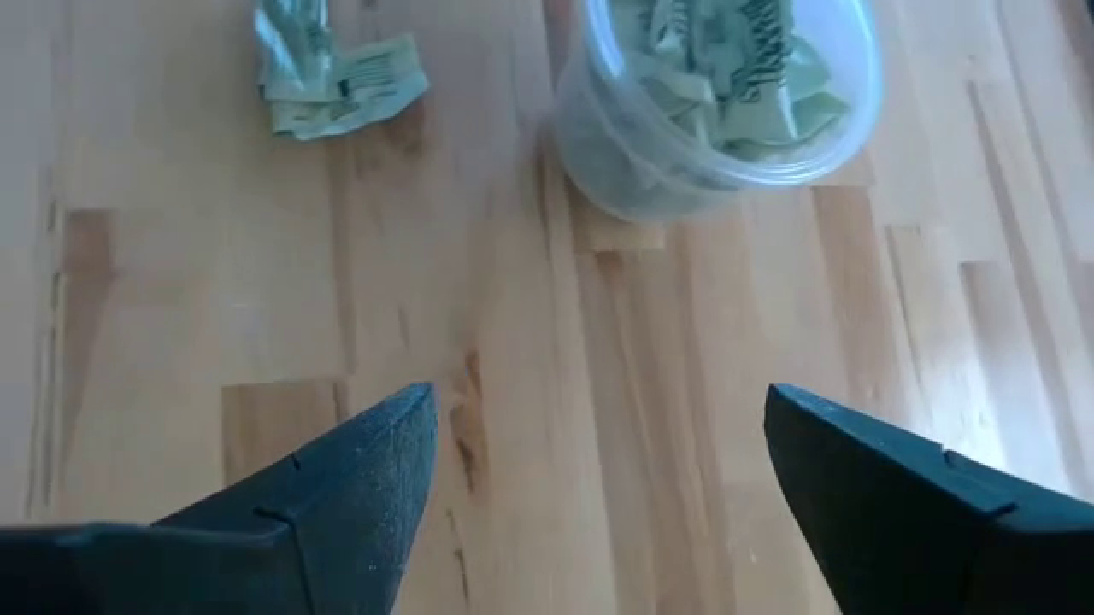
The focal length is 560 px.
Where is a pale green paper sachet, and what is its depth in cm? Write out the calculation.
Position in the image: (332, 93)
Endpoints: (262, 71), (417, 59)
Span in the image = √((417 − 262)² + (71 − 59)²) = 155 px
Physical span ≈ 5.8 cm
Depth = focal length × physical span / span in the image = 560 × 5.8 / 155 = 21.0 cm
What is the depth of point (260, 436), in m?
0.19
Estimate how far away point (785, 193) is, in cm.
27.5
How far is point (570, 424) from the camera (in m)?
0.22
